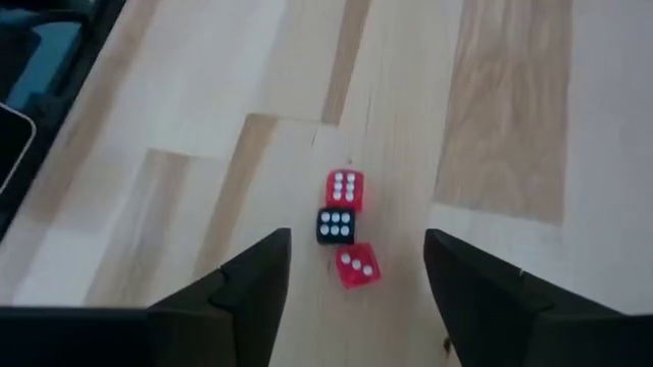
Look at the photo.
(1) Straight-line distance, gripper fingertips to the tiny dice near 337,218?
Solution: 1.5 centimeters from the fingertips.
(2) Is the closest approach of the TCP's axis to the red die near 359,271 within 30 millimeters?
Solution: yep
